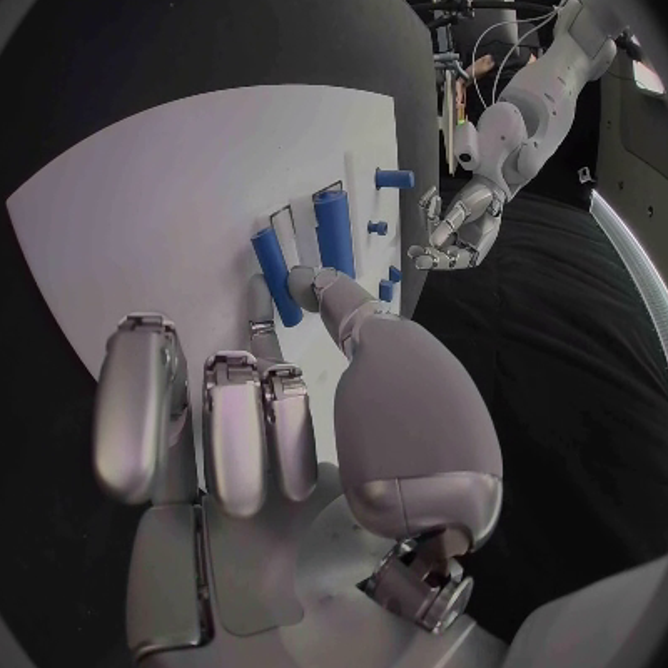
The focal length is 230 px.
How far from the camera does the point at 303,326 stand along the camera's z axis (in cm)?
18.8

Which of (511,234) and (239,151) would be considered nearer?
(239,151)

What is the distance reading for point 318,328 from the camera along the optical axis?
0.207m

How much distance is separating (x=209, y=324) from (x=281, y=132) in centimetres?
11.2

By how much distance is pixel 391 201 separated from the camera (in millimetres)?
296

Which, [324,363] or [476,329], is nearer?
[324,363]

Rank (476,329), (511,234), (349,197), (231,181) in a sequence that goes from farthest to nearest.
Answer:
(511,234) > (476,329) > (349,197) > (231,181)

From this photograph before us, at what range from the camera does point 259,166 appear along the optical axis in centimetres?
12.0

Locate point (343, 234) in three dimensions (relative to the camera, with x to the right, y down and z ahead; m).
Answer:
(0.007, -0.057, 0.157)

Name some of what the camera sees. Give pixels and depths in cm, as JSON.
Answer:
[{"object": "blue block", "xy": [276, 254], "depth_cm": 12.0}]

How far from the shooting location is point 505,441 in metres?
0.582

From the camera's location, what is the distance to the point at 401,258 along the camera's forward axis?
39.9cm

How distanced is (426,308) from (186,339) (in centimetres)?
106.8

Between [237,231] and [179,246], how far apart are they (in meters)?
0.036

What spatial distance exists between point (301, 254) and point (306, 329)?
0.058 metres

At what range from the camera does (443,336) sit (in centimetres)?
90.8

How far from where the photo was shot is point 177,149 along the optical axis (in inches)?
3.09

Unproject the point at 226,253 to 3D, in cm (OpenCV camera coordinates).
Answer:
(-6.1, -3.7, 11.6)
